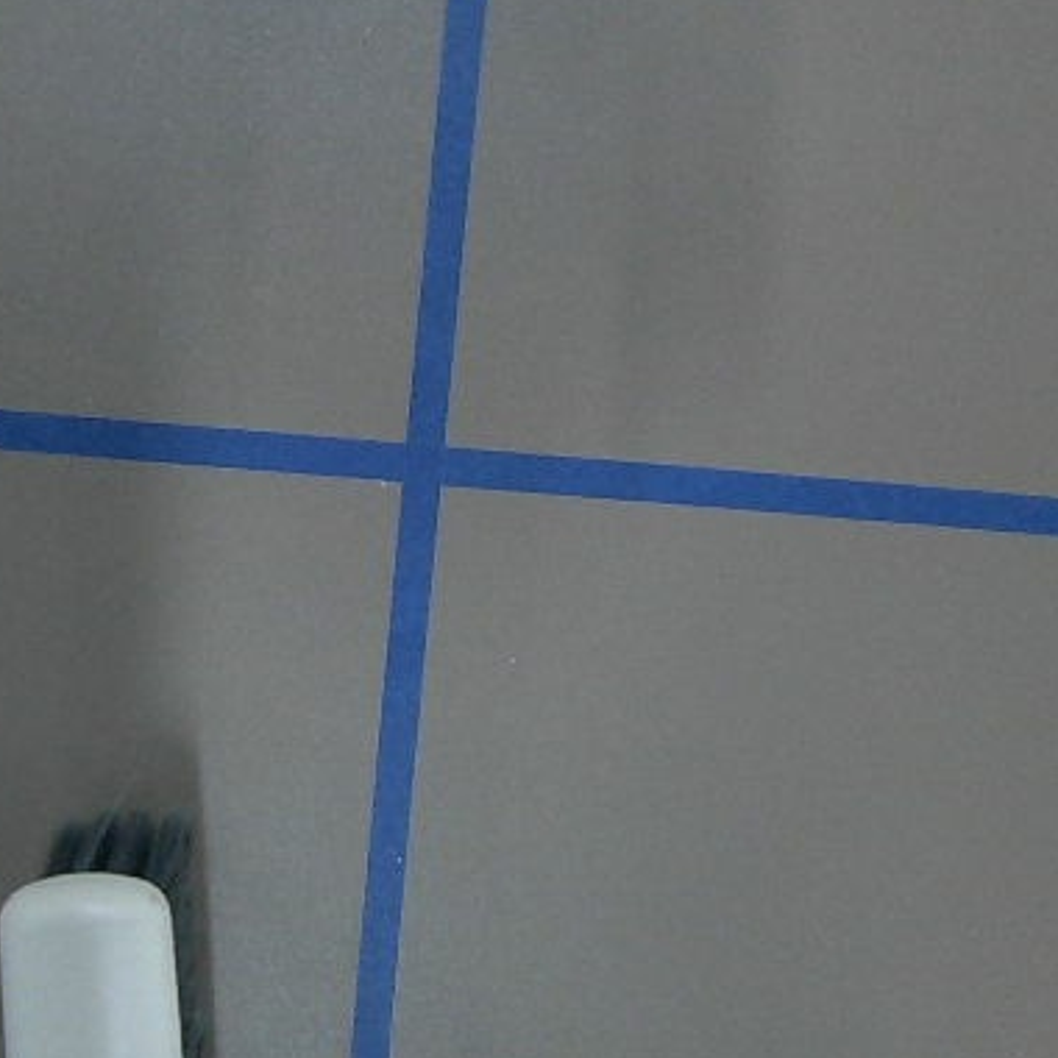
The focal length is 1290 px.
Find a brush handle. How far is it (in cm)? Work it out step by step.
Position in the image: (90, 992)
Edge pixels: (5, 1049), (180, 1037)
Size in the image = √((180 − 5)² + (1049 − 1037)²) = 175 px
True size ≈ 3.8 cm
Distance = focal length × true size / size in the image = 1290 × 3.8 / 175 = 28.0 cm
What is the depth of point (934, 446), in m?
0.34
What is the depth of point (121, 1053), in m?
0.28
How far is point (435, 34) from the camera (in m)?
0.33
